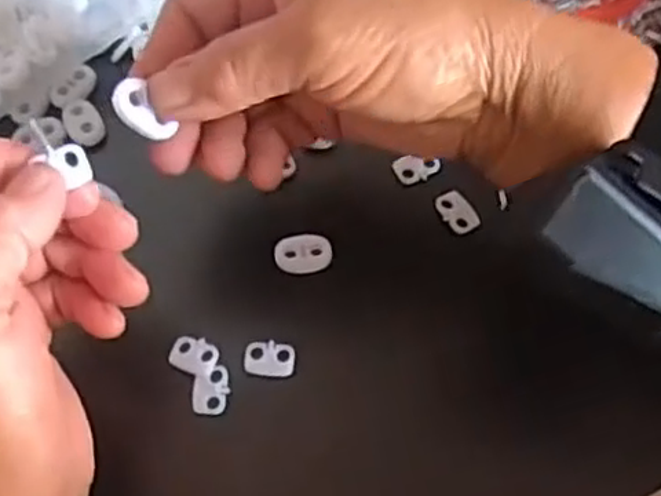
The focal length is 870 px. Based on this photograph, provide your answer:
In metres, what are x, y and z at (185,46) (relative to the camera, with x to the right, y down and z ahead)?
(-0.048, -0.066, 0.284)

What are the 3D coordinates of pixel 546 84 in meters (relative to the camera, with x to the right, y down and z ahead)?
(0.063, -0.048, 0.257)

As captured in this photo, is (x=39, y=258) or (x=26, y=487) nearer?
(x=26, y=487)

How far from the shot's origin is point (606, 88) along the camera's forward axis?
10.07 inches

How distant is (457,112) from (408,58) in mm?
29

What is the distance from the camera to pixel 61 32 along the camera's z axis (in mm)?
360

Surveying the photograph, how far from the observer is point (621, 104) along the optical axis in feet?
0.837

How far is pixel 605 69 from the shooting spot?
257 mm

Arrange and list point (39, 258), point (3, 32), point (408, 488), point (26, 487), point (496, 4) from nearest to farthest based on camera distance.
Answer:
point (26, 487), point (496, 4), point (39, 258), point (3, 32), point (408, 488)

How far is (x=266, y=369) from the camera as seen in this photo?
32.9cm

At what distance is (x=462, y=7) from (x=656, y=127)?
0.066m

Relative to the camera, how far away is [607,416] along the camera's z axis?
1.220ft

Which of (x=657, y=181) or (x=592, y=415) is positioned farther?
(x=592, y=415)

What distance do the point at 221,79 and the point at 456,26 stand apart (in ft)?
0.231

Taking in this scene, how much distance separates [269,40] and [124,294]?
96 mm

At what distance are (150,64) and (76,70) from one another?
4.50 inches

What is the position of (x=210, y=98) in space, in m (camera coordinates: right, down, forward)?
(-0.037, -0.045, 0.265)

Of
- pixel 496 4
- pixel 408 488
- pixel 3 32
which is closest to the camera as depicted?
pixel 496 4

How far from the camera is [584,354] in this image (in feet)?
1.265

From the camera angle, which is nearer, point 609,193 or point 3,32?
point 609,193

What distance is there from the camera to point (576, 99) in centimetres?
25.6

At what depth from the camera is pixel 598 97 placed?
25.5 centimetres

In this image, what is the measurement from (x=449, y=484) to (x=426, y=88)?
212 mm
